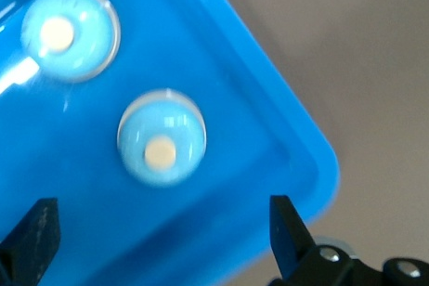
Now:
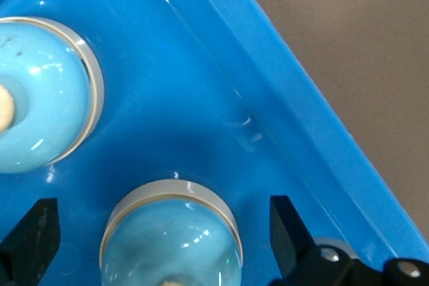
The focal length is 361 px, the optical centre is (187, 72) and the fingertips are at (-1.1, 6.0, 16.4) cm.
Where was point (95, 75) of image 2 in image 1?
[115, 23]
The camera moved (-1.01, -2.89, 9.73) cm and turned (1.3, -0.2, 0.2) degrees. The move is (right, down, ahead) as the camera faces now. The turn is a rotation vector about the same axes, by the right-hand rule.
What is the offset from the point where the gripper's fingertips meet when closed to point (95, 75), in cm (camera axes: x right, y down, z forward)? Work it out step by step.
In image 1: (115, 23)
Lens distortion: small
With the camera's turn undone = (115, 23) rotated by (-1.3, 0.2, -0.2) degrees = (116, 32)
Parallax in y = 32 − 75 = -43 px
Pixels from centre = 32 − 72 = -40 px
Depth = (focal length × move down − pixels from centre × move ahead) ÷ parallax = (361 × (-2.89) − (-40) × 9.73) ÷ (-43) = (-1043.29 − (-389.2)) ÷ (-43) = -654.09 ÷ (-43) = 15.2 cm
Right of the camera = (x − centre x) × depth ÷ focal length = (95 − 187) × 15.2 ÷ 361 = -3.9 cm
Down from the camera = (y − centre y) × depth ÷ focal length = (75 − 72) × 15.2 ÷ 361 = 0.1 cm
Offset = (right, down, depth) − fingertips = (-3.9, 0.1, 15.2) − (-1.1, 6.0, 16.4) = (-2.8, -5.9, -1.2) cm
Would closing now pinch that exact spot? no
